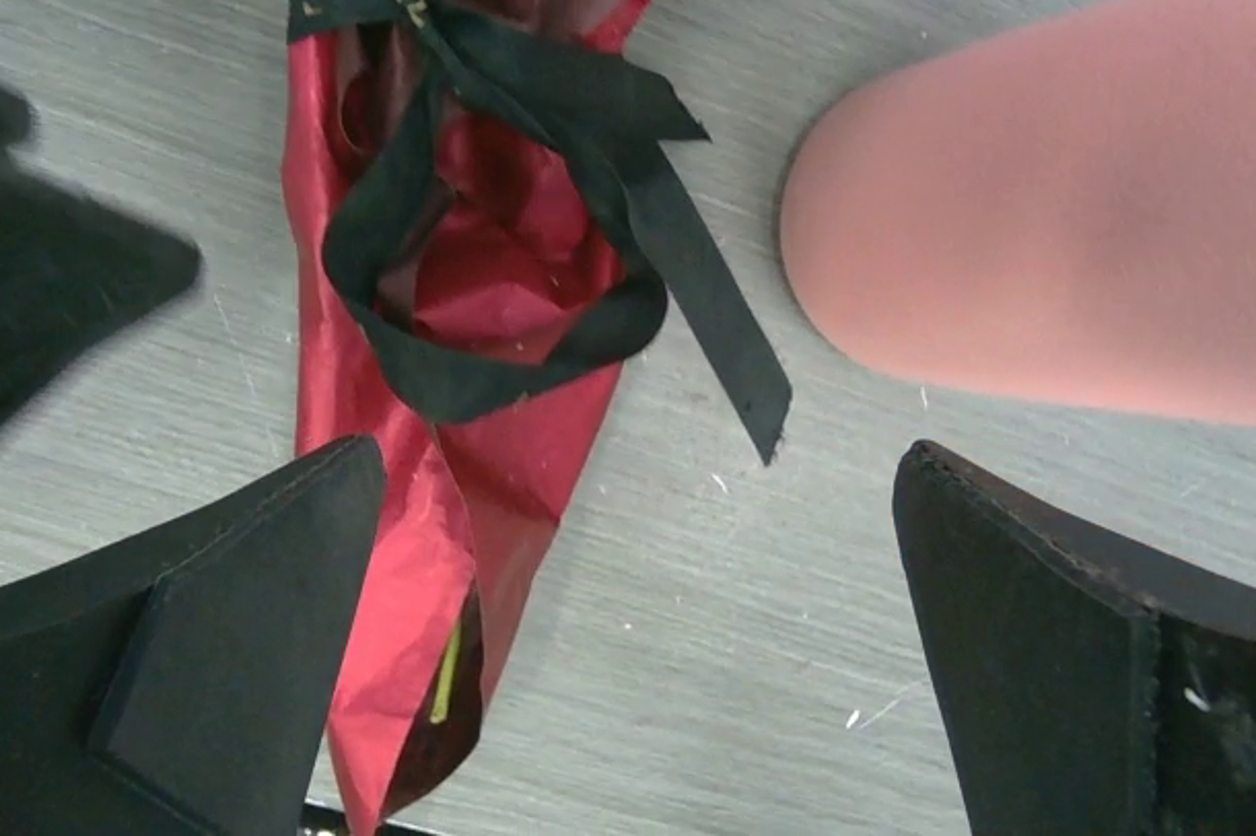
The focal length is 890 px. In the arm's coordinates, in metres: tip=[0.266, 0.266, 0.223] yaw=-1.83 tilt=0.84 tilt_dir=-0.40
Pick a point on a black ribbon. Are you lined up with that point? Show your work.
Black ribbon: pixel (550, 79)
Going straight down, the gripper lands at: (569, 386)
Offset right in the image ≈ -0.006 m
Offset up in the image ≈ 0.095 m
Image right, in the arm's axes = (cos(yaw), sin(yaw)) = (cos(-1.83), sin(-1.83)) = (-0.256, -0.967)
Image up, in the arm's axes = (-sin(yaw), cos(yaw)) = (0.967, -0.256)
Move = offset right × image right + offset up × image up = -0.006 × (-0.256, -0.967) + 0.095 × (0.967, -0.256) = (0.093, -0.019) m
New position = tip + move = (0.266, 0.266) + (0.093, -0.019) = (0.359, 0.247) m
Distance to move = √(0.093² + (-0.019)²) = 0.095 m
Lined up (within 0.02 m)? 0.095 ≥ 0.02, so no
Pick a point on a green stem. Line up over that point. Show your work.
Green stem: pixel (445, 662)
Going straight down, the gripper lands at: (569, 386)
Offset right in the image ≈ -0.043 m
Offset up in the image ≈ -0.097 m
Image right, in the arm's axes = (cos(yaw), sin(yaw)) = (cos(-1.83), sin(-1.83)) = (-0.256, -0.967)
Image up, in the arm's axes = (-sin(yaw), cos(yaw)) = (0.967, -0.256)
Move = offset right × image right + offset up × image up = -0.043 × (-0.256, -0.967) + (-0.097) × (0.967, -0.256) = (-0.083, 0.066) m
New position = tip + move = (0.266, 0.266) + (-0.083, 0.066) = (0.183, 0.332) m
Distance to move = √((-0.083)² + 0.066²) = 0.106 m
Lined up already (within 0.02 m)? 0.106 ≥ 0.02, so no
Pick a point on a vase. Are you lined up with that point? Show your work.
Vase: pixel (1187, 198)
Going straight down, the gripper lands at: (569, 386)
Offset right in the image ≈ 0.103 m
Offset up in the image ≈ 0.045 m
Image right, in the arm's axes = (cos(yaw), sin(yaw)) = (cos(-1.83), sin(-1.83)) = (-0.256, -0.967)
Image up, in the arm's axes = (-sin(yaw), cos(yaw)) = (0.967, -0.256)
Move = offset right × image right + offset up × image up = 0.103 × (-0.256, -0.967) + 0.045 × (0.967, -0.256) = (0.017, -0.111) m
New position = tip + move = (0.266, 0.266) + (0.017, -0.111) = (0.283, 0.155) m
Distance to move = √(0.017² + (-0.111)²) = 0.112 m
Lined up (within 0.02 m)? 0.112 ≥ 0.02, so no
